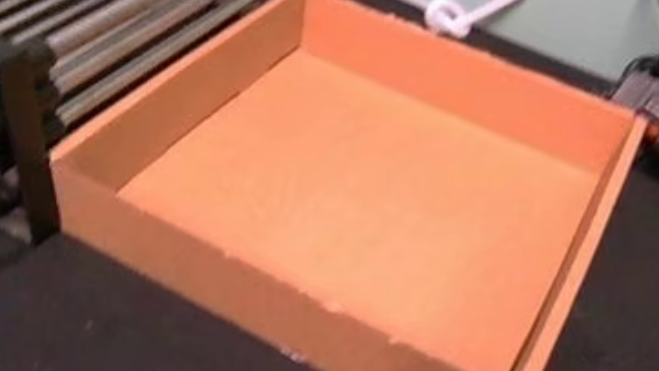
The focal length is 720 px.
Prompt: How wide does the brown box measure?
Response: 7.9 inches

